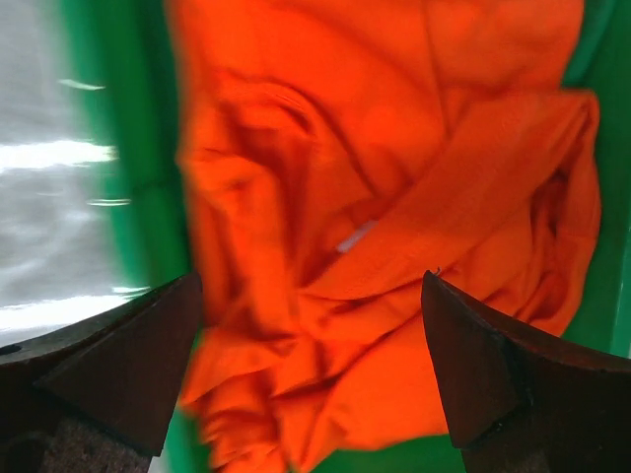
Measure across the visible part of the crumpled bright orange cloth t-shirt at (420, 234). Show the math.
Physical size ~ 20.9 cm
Endpoints: (191, 237), (597, 232)
Apparent size = sqrt((597 - 191)**2 + (237 - 232)**2) = 406 px
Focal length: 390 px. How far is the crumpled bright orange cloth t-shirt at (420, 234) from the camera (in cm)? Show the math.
Distance = focal length * physical size / apparent size = 390 * 20.9 / 406 = 20.1 cm
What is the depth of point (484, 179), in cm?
19.6
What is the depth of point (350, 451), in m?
0.233
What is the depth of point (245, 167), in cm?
17.7
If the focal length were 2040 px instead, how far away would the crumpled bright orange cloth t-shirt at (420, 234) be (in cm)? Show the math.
Distance = focal length * physical size / apparent size = 2040 * 20.9 / 406 = 105.0 cm
